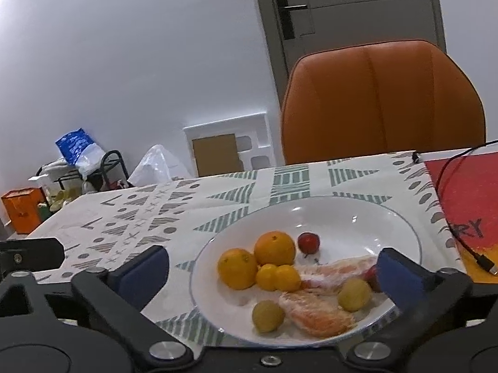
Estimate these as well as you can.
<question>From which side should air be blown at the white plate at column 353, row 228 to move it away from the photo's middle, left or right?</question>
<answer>left</answer>
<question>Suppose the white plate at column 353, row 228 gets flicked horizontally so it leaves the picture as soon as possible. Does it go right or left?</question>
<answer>right</answer>
